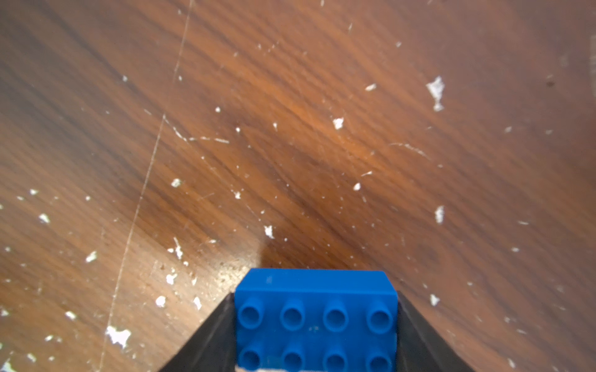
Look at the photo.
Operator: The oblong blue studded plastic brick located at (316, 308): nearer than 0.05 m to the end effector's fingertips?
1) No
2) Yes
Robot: 2
